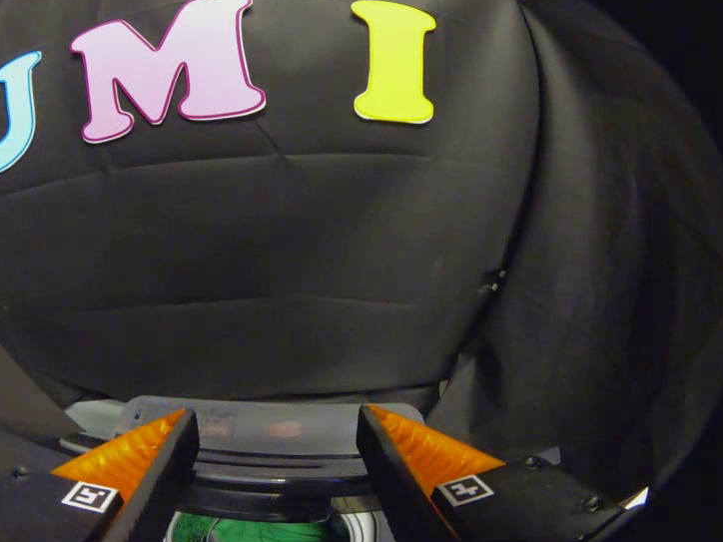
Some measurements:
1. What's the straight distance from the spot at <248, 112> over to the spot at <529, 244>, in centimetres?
Estimated: 74.5 cm.
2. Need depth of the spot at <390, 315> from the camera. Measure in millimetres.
Around 842 mm.
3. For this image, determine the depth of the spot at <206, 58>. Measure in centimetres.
It's 39.3 cm away.
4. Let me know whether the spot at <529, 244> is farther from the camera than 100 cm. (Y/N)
N
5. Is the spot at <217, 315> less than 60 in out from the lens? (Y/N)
Y
